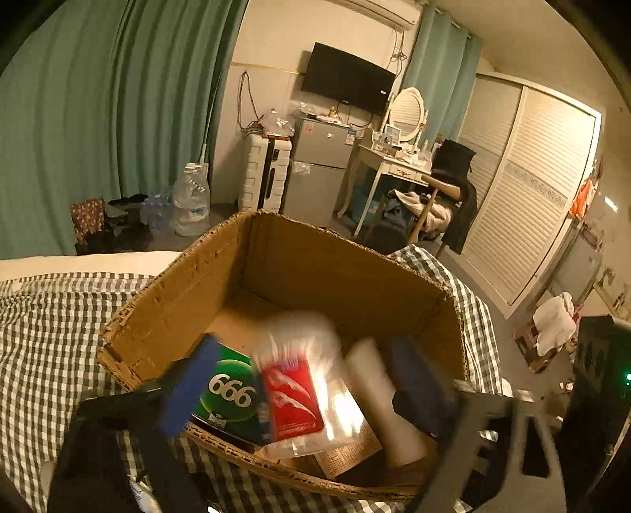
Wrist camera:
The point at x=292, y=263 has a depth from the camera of 0.30 m.
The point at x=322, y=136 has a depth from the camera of 1.42 m.
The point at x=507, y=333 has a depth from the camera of 1.42 m.
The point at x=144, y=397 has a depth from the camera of 0.07 m.
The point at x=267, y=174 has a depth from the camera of 1.46 m.
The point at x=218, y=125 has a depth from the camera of 1.50 m.
